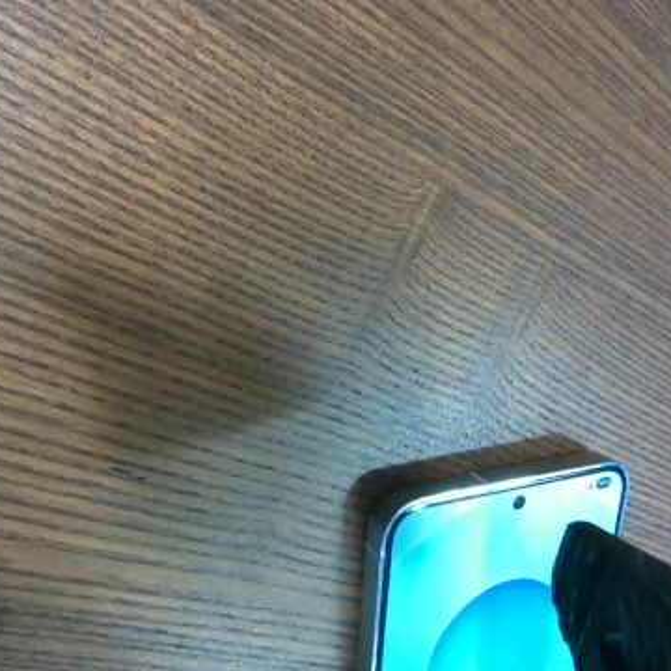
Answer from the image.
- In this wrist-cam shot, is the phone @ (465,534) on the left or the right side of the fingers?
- The answer is right.
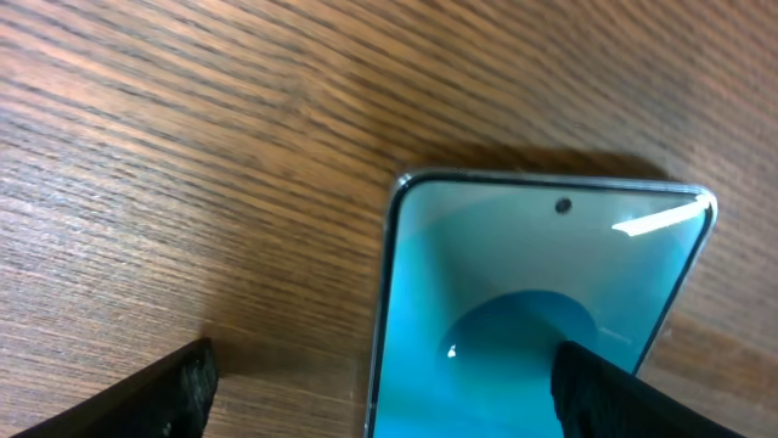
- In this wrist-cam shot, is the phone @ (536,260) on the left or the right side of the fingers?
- The answer is right.
